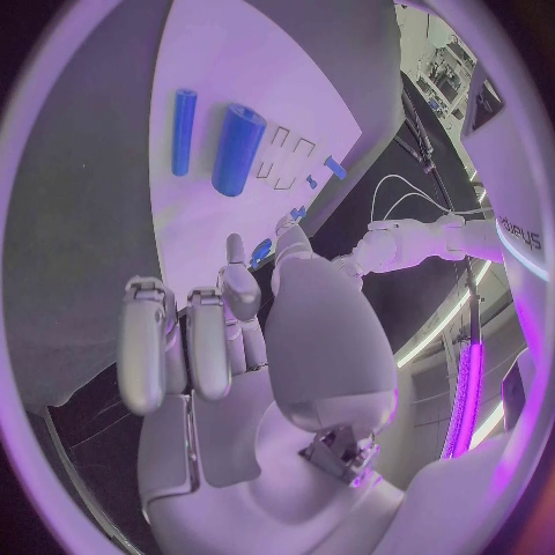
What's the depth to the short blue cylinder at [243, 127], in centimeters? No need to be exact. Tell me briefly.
Along the camera's viewing axis, the short blue cylinder at [243, 127] is 9 cm out.
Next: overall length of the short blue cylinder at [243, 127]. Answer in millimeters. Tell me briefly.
In real life, the short blue cylinder at [243, 127] is about 61 mm long.
